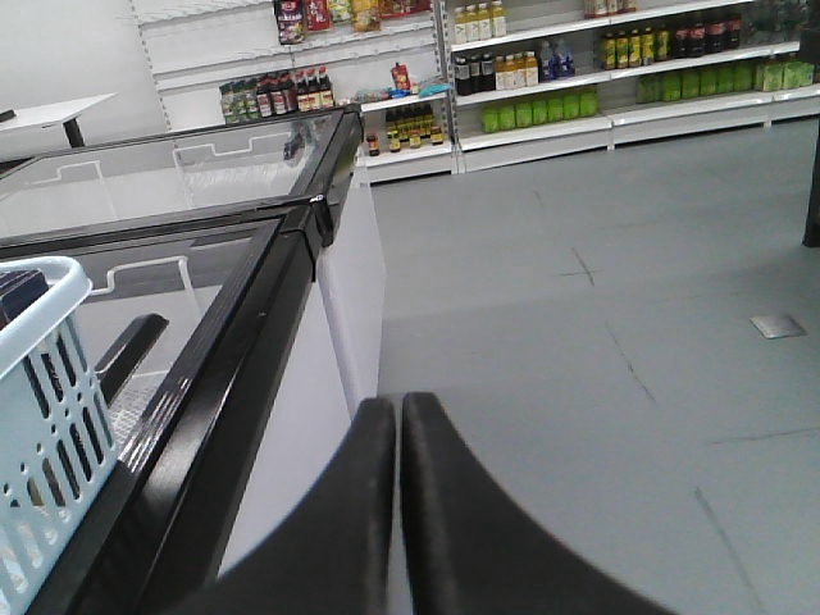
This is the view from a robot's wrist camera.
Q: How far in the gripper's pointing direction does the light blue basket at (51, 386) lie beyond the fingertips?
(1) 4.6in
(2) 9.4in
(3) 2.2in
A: 2
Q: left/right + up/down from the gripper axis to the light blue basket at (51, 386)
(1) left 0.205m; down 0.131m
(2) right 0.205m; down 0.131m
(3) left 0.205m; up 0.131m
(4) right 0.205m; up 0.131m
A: 1
